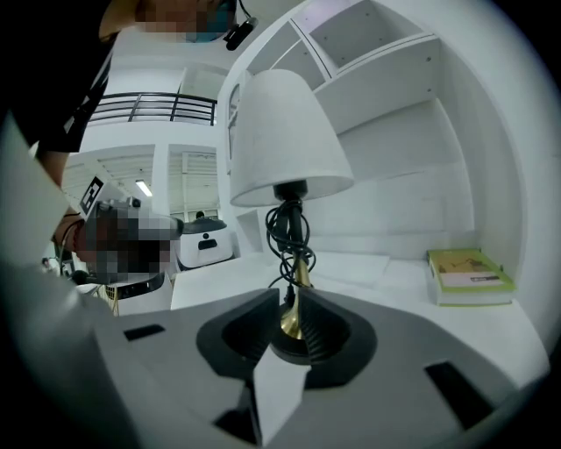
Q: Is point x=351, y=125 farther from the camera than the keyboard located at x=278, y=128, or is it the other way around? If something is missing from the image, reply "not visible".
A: not visible
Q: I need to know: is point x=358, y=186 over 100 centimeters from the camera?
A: nope
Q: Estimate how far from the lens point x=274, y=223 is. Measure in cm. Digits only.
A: 15.8
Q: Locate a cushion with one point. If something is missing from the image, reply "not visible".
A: not visible
